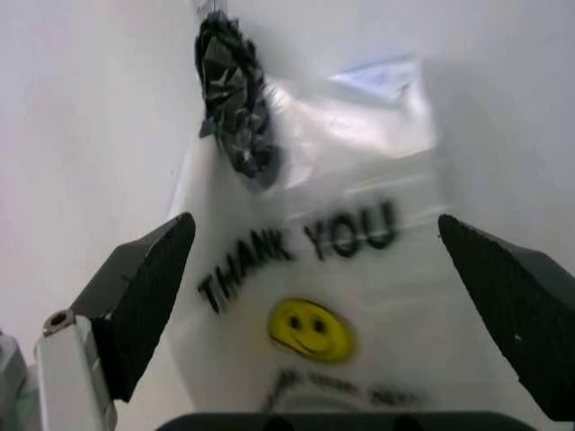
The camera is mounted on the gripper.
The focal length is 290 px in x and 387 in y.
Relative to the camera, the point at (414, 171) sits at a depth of 21.8 centimetres.
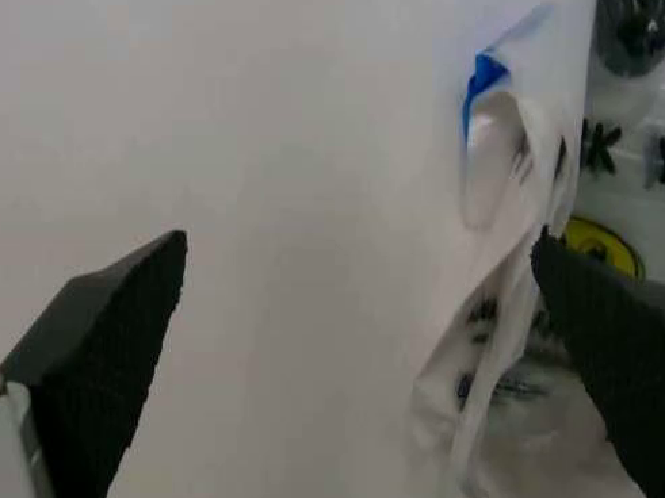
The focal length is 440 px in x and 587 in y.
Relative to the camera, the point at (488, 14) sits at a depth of 40.1 centimetres.
